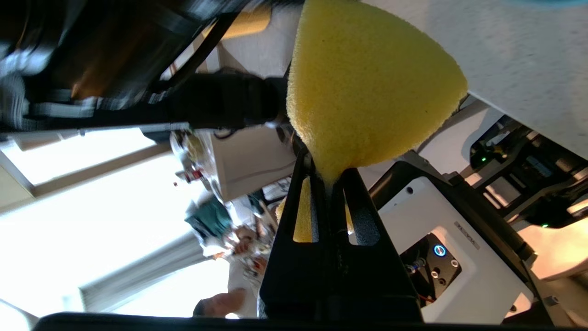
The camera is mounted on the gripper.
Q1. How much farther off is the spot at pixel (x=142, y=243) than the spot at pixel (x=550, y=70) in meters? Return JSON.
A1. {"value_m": 3.41}

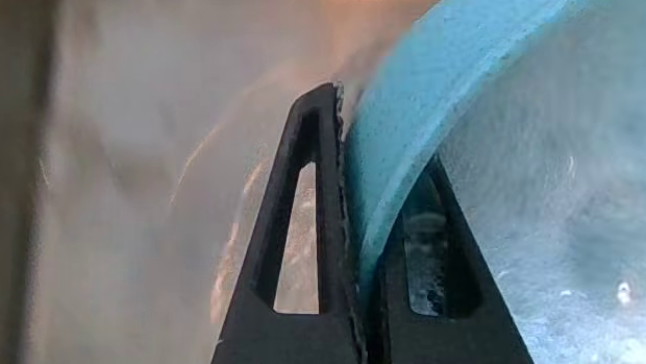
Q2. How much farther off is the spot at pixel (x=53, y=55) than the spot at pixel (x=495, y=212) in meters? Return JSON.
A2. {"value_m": 0.24}

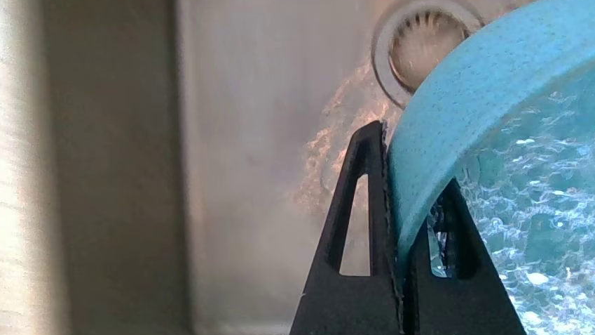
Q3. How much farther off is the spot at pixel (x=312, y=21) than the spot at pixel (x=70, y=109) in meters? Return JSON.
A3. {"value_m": 0.17}

